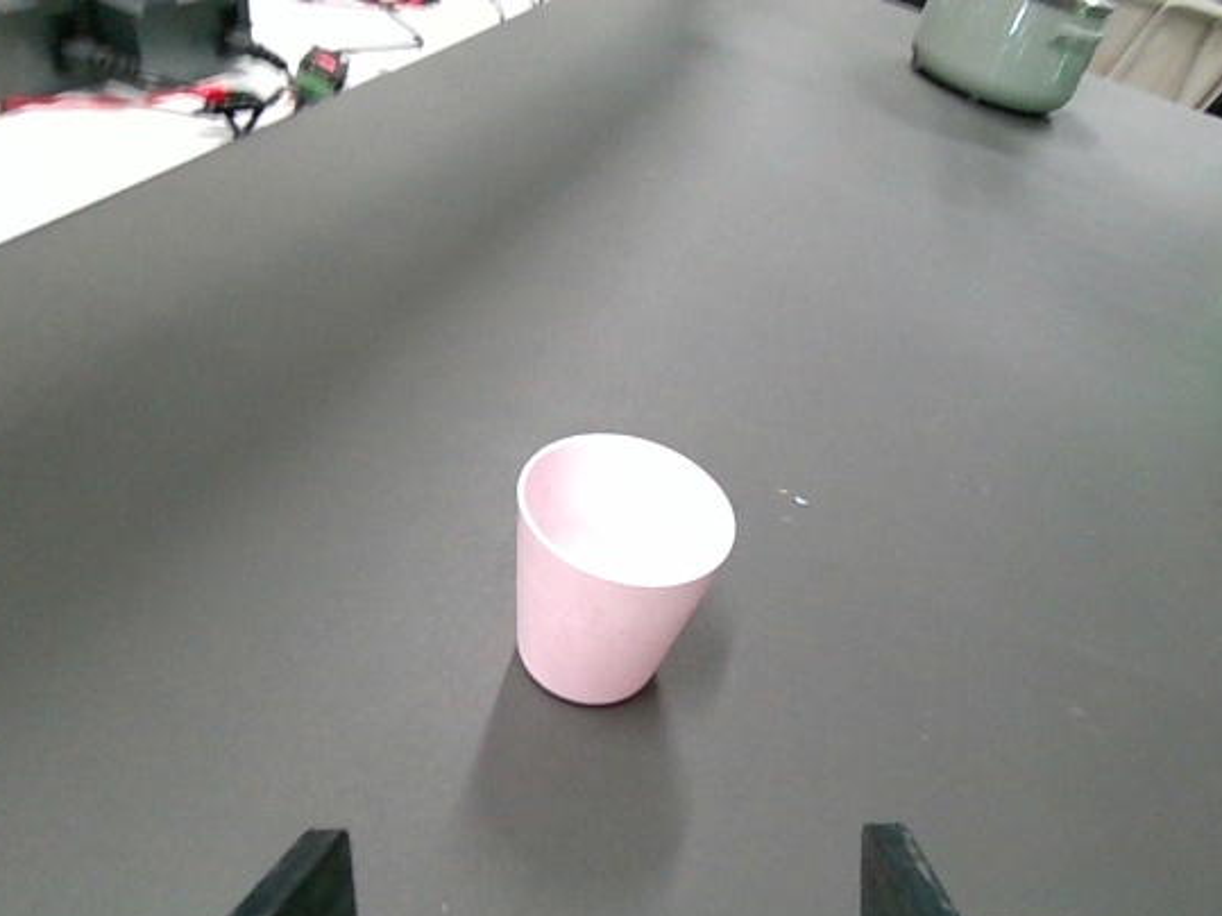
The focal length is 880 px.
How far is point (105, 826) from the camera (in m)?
0.26
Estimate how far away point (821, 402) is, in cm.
54.0
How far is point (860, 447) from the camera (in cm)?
51.5
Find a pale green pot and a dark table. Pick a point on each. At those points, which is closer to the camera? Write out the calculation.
Pale green pot: pixel (1010, 44), depth ≈ 114.7 cm
Dark table: pixel (1023, 454), depth ≈ 55.3 cm
Comparison: 55.3 < 114.7
Closer to the camera: dark table
